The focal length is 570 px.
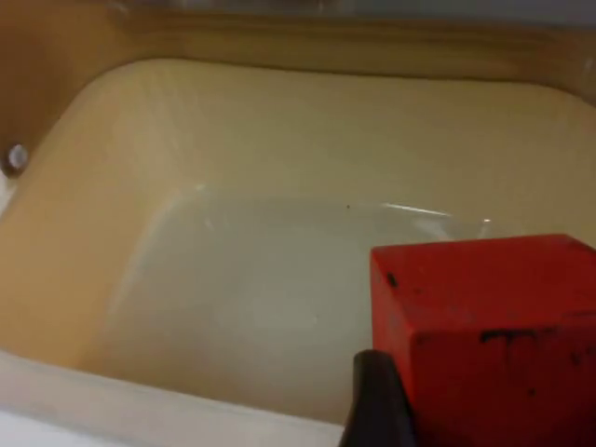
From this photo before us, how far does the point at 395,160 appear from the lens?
16.03 inches

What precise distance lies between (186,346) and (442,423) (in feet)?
1.026

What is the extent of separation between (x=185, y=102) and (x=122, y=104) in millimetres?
45

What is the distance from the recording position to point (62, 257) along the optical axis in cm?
36.0

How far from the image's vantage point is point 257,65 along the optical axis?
14.69 inches

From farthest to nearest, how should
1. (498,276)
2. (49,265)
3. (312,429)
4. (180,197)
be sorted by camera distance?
1. (180,197)
2. (49,265)
3. (312,429)
4. (498,276)

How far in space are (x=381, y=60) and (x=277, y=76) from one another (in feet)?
0.231

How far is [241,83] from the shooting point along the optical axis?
387mm

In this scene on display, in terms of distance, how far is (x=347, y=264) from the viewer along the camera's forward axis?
419mm

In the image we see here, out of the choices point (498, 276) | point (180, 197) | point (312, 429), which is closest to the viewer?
point (498, 276)

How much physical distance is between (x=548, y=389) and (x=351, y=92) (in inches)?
11.92

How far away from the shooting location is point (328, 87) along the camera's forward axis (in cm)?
37.3

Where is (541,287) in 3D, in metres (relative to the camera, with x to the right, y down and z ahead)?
(0.045, 0.009, 0.106)

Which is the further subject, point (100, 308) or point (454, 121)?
point (100, 308)

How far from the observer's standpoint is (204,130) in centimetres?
42.8

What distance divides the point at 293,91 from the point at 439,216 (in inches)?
5.73

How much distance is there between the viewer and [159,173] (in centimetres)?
44.3

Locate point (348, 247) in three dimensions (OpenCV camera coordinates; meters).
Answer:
(0.039, 0.006, 0.428)

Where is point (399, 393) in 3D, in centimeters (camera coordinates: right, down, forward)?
(1.7, 2.6, 9.5)

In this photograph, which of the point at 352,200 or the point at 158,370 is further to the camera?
the point at 352,200

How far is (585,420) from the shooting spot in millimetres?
95

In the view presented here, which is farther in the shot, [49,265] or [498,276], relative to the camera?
[49,265]

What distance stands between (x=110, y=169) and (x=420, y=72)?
21.7cm
